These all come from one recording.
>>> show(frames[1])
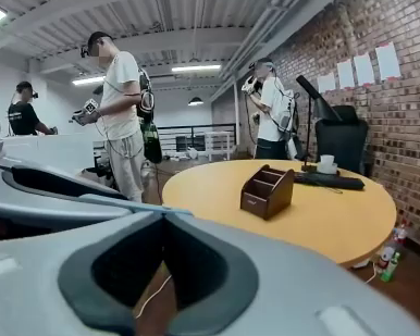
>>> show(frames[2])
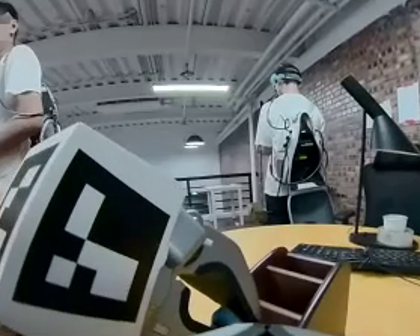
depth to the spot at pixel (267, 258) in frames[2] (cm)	28
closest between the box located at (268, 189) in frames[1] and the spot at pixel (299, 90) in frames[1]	box located at (268, 189) in frames[1]
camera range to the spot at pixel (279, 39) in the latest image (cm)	261
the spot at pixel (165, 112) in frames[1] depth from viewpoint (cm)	463
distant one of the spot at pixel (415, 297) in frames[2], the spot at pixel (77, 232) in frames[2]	spot at pixel (415, 297) in frames[2]
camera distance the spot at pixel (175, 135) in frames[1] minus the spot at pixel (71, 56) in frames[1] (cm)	235
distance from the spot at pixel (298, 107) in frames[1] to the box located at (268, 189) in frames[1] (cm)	259
